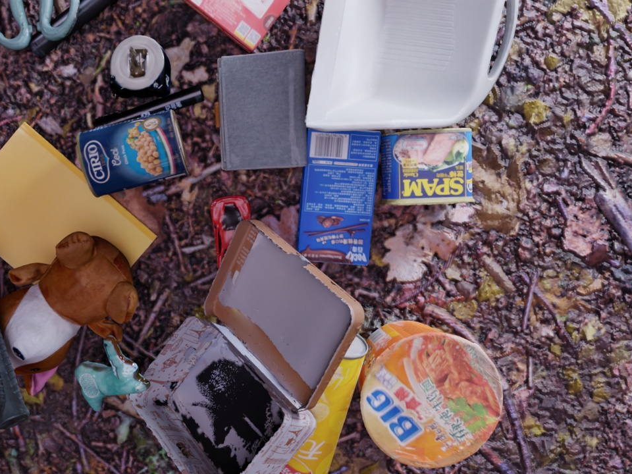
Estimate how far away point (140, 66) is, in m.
0.664
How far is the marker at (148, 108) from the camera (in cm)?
70.0
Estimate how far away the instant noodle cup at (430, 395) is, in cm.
69.1
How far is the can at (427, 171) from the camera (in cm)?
68.9
